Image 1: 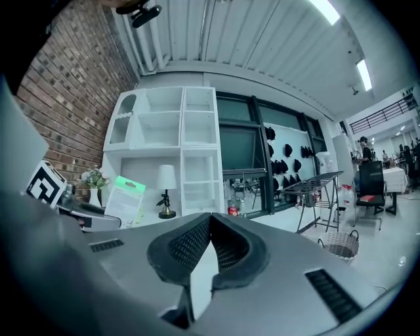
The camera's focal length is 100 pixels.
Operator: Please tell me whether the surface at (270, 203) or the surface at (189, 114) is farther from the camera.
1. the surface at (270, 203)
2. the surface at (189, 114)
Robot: 1. the surface at (270, 203)
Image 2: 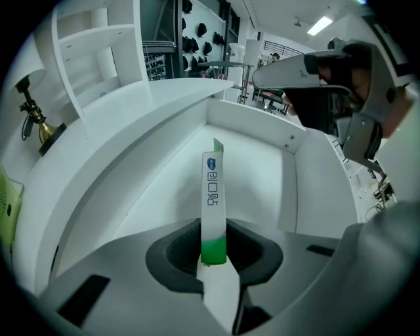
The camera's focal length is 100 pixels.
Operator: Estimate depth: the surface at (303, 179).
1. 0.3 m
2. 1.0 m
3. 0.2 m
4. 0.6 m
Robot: 3. 0.2 m
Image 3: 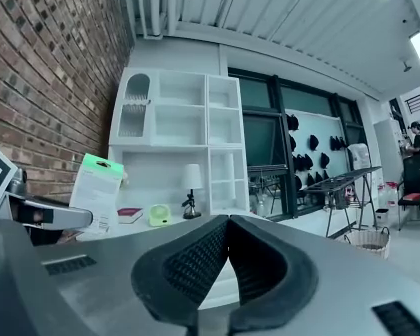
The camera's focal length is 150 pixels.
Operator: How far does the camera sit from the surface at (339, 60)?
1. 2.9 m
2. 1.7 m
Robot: 2. 1.7 m
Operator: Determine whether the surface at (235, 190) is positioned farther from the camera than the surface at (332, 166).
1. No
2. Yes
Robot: 1. No
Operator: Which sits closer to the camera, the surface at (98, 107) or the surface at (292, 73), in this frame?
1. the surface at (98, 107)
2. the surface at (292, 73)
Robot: 1. the surface at (98, 107)
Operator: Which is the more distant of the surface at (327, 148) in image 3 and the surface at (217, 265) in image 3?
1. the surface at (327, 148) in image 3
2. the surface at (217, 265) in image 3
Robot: 1. the surface at (327, 148) in image 3
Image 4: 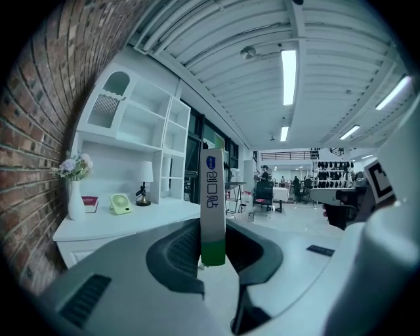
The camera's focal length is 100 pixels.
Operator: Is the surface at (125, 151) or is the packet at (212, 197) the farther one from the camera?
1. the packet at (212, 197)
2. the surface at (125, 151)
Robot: 2. the surface at (125, 151)
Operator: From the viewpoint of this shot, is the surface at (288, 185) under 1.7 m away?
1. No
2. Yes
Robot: 1. No
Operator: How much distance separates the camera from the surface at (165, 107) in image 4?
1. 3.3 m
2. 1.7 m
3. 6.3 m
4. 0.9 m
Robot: 4. 0.9 m
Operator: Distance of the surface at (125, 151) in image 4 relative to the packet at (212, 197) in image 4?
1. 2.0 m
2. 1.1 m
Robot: 2. 1.1 m
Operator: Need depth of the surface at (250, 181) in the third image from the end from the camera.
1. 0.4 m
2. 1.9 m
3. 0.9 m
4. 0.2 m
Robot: 4. 0.2 m
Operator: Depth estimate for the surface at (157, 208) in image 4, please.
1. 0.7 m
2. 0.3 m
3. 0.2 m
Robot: 1. 0.7 m
